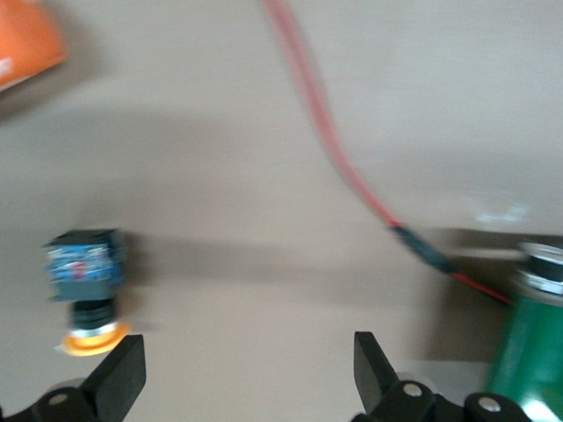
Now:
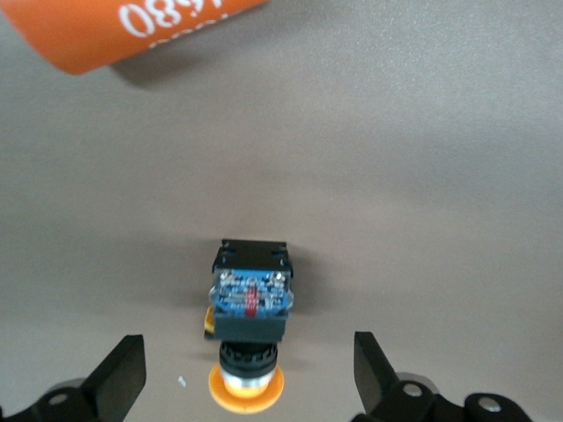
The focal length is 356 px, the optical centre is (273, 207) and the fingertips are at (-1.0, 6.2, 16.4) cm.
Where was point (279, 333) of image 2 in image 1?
[109, 290]
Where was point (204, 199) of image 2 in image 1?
[48, 201]
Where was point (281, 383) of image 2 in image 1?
[124, 331]
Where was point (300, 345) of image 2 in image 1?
[147, 310]
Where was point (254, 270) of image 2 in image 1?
[78, 245]
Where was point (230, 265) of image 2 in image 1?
[57, 243]
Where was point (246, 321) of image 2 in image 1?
[78, 283]
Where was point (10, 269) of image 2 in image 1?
out of view
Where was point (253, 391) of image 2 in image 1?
[97, 338]
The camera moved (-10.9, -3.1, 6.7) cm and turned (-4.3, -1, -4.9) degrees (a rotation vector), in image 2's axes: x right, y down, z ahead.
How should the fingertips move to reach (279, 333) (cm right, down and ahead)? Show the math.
In image 1: (109, 290)
Lens distortion: small
Corrected for the turn = (109, 290) rotated by (4.3, 1, 4.9) degrees = (113, 248)
Shift in x = 113 − 279 = -166 px
Pixels from centre = 113 − 273 = -160 px
Depth = (focal length × move right − pixels from centre × move ahead) ÷ shift = (356 × (-10.9) − (-160) × 6.7) ÷ (-166) = (-3880.4 − (-1072)) ÷ (-166) = -2808.4 ÷ (-166) = 16.9 cm
Right of the camera = (x − centre x) × depth ÷ focal length = (279 − 273) × 16.9 ÷ 356 = 0.3 cm
Down from the camera = (y − centre y) × depth ÷ focal length = (333 − 207) × 16.9 ÷ 356 = 6.0 cm
Offset = (right, down, depth) − fingertips = (0.3, 6.0, 16.9) − (-1.0, 6.2, 16.4) = (1.3, -0.2, 0.5) cm
If I closed now, would that point be between the fingertips? yes
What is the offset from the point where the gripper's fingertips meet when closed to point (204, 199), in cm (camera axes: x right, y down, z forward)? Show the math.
In image 1: (48, 201)
Lens distortion: small
Corrected for the turn = (48, 201) rotated by (4.3, 1, 4.9) degrees = (58, 156)
Shift in x = 58 − 204 = -146 px
Pixels from centre = 58 − 273 = -215 px
Depth = (focal length × move right − pixels from centre × move ahead) ÷ shift = (356 × (-10.9) − (-215) × 6.7) ÷ (-146) = (-3880.4 − (-1440.5)) ÷ (-146) = -2439.9 ÷ (-146) = 16.7 cm
Right of the camera = (x − centre x) × depth ÷ focal length = (204 − 273) × 16.7 ÷ 356 = -3.2 cm
Down from the camera = (y − centre y) × depth ÷ focal length = (199 − 207) × 16.7 ÷ 356 = -0.4 cm
Offset = (right, down, depth) − fingertips = (-3.2, -0.4, 16.7) − (-1.0, 6.2, 16.4) = (-2.2, -6.6, 0.3) cm
If I closed now, would that point be between the fingertips? no
